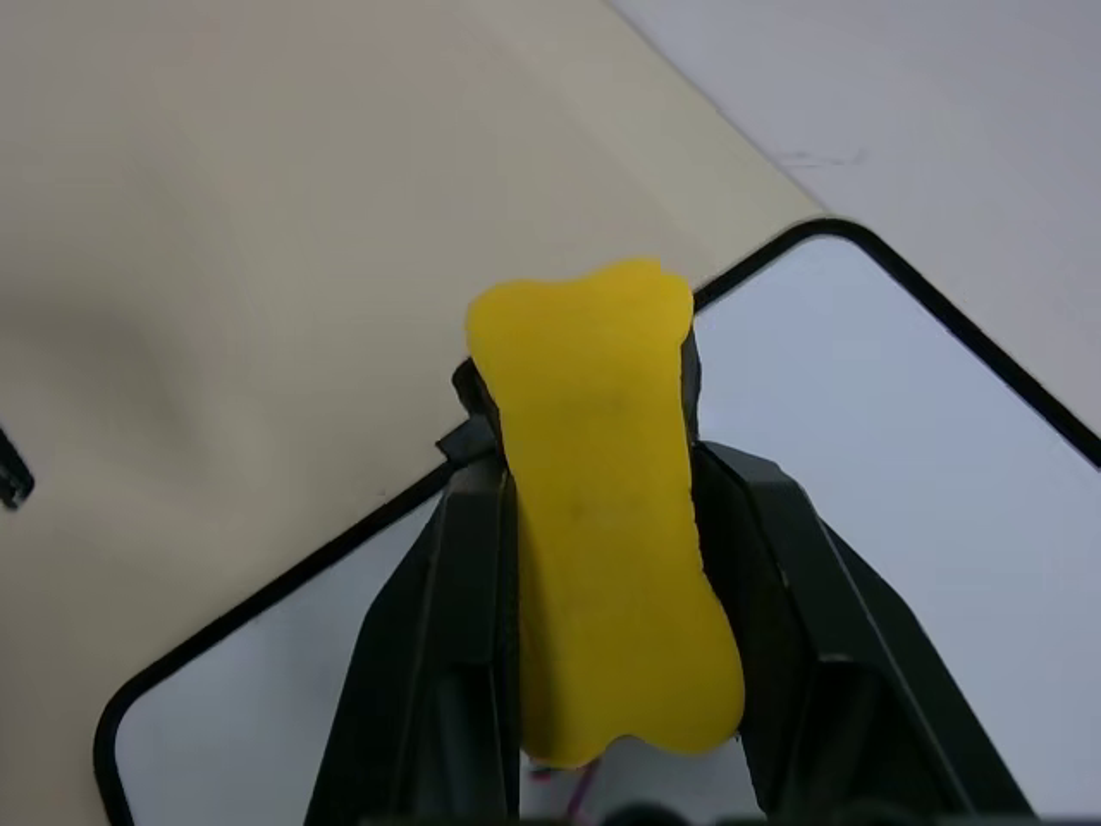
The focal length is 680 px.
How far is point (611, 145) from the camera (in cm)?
17.4
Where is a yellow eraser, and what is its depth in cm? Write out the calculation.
Position in the image: (602, 499)
Edge pixels: (574, 279), (636, 736)
Size in pixels = √((636 − 574)² + (736 − 279)²) = 461 px
Physical size ≈ 5.8 cm
Depth = focal length × physical size / size in pixels = 680 × 5.8 / 461 = 8.6 cm
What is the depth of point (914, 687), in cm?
6.0
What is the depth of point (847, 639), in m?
0.062
